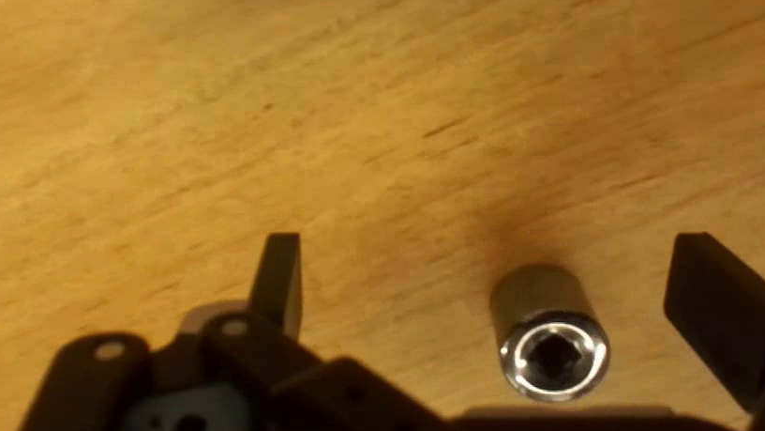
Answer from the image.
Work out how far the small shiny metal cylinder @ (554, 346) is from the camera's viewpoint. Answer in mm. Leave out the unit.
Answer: 174
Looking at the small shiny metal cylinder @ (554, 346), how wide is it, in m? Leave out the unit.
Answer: 0.026
